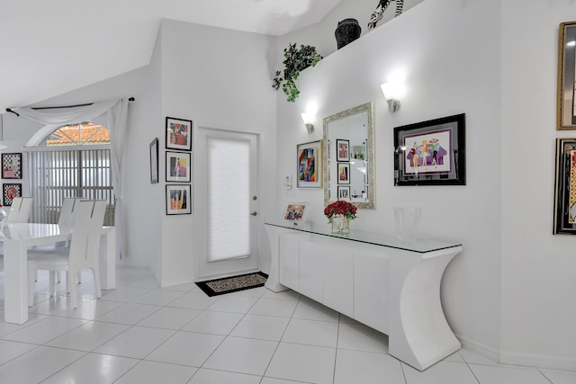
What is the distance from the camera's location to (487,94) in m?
1.94

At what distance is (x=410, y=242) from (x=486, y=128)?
0.95 metres

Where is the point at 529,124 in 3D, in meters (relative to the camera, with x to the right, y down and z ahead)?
(1.58, -0.44, 1.84)

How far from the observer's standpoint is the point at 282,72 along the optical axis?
13.5 ft

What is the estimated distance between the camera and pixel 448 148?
85.1 inches

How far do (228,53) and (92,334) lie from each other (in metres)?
3.53

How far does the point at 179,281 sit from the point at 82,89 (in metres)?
3.65

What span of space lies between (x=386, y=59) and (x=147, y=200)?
3744 millimetres

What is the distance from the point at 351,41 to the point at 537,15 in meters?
1.64

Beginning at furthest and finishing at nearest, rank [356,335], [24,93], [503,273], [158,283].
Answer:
1. [24,93]
2. [158,283]
3. [356,335]
4. [503,273]

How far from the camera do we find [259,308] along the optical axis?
2.83 m

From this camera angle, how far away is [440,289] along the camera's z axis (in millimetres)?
2209

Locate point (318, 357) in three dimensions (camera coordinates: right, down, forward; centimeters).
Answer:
(21, 117, 199)

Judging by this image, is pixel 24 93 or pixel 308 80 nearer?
pixel 308 80

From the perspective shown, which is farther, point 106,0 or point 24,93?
point 24,93

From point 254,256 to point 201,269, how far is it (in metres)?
0.77

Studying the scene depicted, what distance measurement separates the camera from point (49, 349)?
2.09 m

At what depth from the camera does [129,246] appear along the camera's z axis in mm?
4512

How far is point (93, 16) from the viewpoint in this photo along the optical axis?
3109 millimetres

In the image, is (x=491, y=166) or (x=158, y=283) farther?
(x=158, y=283)

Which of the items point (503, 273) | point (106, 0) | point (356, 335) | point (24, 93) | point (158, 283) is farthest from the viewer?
point (24, 93)

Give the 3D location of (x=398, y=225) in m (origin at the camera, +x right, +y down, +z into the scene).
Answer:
(0.84, 0.25, 2.15)

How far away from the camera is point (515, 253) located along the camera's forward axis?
1870 millimetres
